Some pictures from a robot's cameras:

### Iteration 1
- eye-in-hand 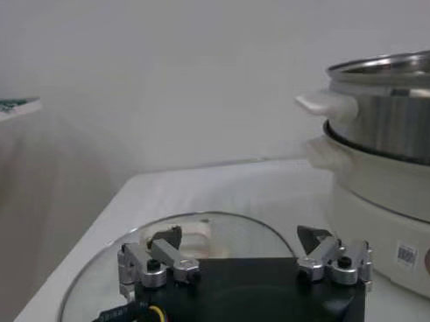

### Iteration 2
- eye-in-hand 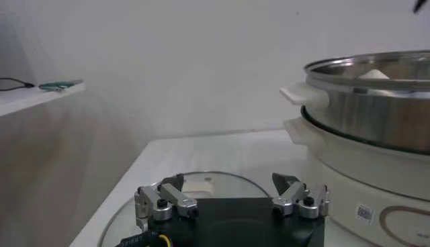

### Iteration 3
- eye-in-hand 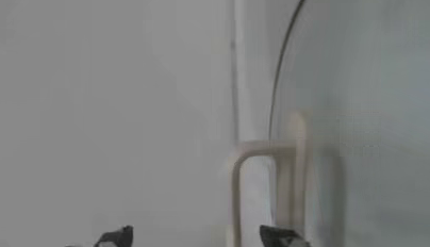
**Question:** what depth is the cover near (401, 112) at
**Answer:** Around 16.6 cm.

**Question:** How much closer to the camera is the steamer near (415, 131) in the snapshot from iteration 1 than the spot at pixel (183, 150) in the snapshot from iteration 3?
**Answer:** 34.3 cm.

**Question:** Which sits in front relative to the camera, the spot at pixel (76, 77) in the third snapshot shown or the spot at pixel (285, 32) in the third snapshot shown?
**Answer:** The spot at pixel (285, 32) in the third snapshot shown.

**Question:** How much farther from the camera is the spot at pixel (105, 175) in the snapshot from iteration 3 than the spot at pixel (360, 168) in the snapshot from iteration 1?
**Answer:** 26.9 cm.

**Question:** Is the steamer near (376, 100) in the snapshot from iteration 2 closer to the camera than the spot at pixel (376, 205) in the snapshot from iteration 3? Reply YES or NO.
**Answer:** NO.

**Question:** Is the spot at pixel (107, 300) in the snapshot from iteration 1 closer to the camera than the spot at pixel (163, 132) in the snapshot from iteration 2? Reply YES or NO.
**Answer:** YES.

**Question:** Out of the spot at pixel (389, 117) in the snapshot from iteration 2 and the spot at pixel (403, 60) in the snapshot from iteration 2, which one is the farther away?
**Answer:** The spot at pixel (403, 60) in the snapshot from iteration 2.

